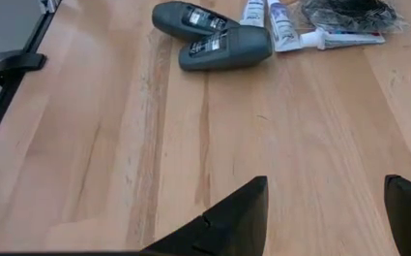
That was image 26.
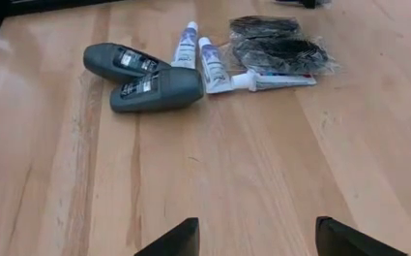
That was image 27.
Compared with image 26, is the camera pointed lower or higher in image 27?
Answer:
higher
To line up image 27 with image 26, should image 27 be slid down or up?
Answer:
up
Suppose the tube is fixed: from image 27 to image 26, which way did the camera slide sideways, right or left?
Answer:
left
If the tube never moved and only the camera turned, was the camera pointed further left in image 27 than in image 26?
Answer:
no
